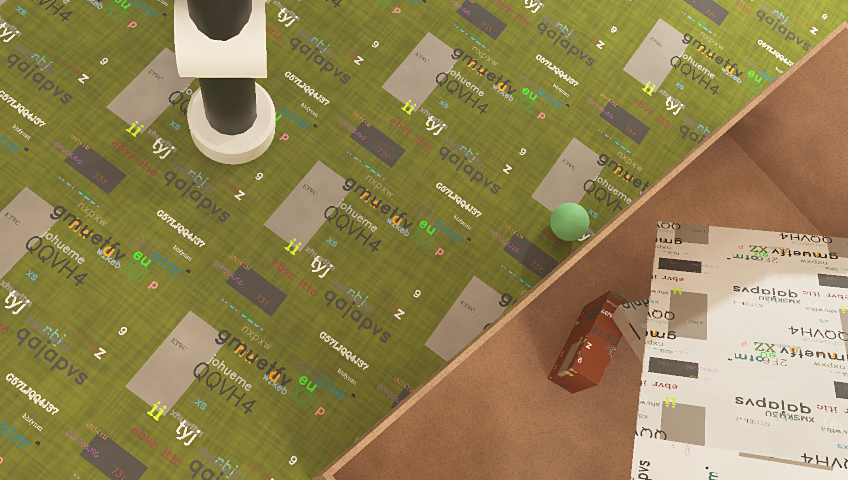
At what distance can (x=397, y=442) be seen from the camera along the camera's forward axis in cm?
78.0

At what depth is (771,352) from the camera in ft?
2.156

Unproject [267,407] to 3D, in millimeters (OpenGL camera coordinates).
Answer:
(-146, -157, -773)

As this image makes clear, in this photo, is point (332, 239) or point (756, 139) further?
point (756, 139)

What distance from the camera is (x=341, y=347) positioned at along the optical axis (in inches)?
31.52

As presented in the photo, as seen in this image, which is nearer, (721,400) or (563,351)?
(721,400)

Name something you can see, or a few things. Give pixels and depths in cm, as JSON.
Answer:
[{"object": "box", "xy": [589, 345], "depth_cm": 76.5}]

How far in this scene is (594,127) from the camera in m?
0.920

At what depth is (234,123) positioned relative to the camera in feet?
2.573

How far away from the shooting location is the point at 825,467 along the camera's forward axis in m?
0.567

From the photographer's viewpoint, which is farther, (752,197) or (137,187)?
(752,197)

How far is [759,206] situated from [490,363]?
0.363 meters

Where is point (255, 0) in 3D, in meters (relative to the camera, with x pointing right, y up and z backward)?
(-0.136, 0.193, -0.667)

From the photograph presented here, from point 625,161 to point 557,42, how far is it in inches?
6.24

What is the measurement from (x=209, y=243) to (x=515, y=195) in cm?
31.9

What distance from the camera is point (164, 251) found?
799 millimetres

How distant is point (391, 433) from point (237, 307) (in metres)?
0.190

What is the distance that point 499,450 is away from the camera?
79.4cm
